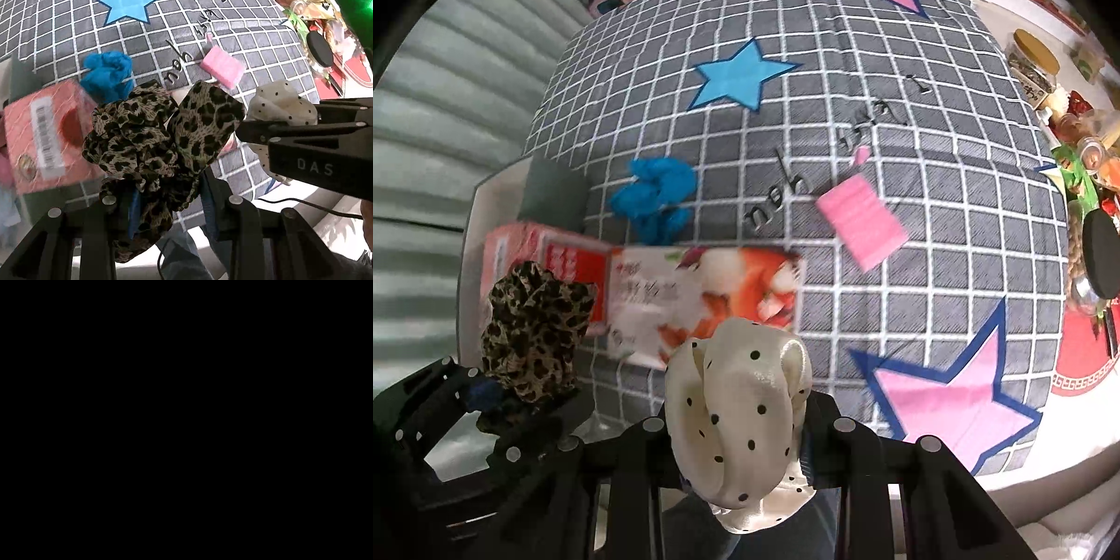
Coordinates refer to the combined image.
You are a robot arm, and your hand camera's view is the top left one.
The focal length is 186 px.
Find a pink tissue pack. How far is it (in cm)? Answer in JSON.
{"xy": [46, 142], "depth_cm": 11.4}
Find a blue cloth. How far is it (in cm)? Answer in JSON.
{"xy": [108, 74], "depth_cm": 22.8}
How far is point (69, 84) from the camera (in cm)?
12.5
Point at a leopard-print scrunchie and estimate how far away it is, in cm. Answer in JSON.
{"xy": [158, 133], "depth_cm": 9.2}
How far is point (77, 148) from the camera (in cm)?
11.8
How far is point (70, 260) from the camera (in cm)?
4.9
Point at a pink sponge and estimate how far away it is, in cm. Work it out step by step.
Location: (221, 66)
Endpoints: (206, 54), (240, 79)
Apparent span = √((240 − 206)² + (79 − 54)²) = 42 px
Actual span ≈ 6.8 cm
Depth = focal length × actual span ÷ apparent span = 186 × 6.8 ÷ 42 = 30.1 cm
